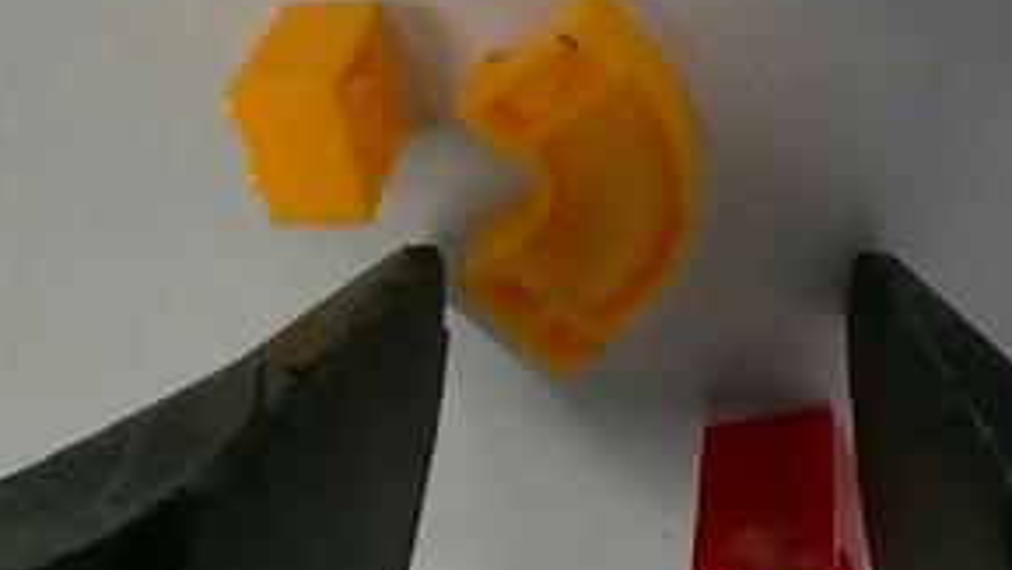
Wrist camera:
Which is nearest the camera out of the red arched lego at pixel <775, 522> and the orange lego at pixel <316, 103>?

orange lego

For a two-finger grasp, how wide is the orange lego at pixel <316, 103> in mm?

17

